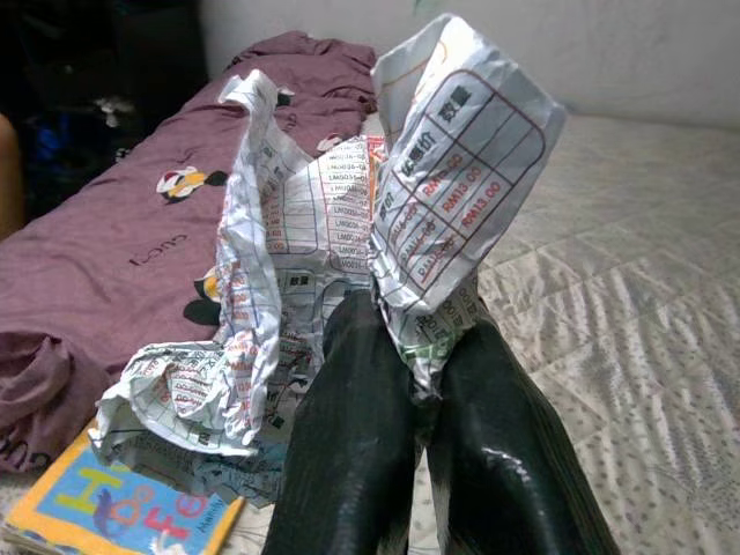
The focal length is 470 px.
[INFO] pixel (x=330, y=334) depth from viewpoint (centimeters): 8.9
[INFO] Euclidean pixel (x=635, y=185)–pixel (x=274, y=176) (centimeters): 102.1
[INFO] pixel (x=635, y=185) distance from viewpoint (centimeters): 94.5
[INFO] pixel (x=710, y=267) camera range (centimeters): 73.9
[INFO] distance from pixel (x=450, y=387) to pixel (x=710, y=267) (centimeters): 86.0
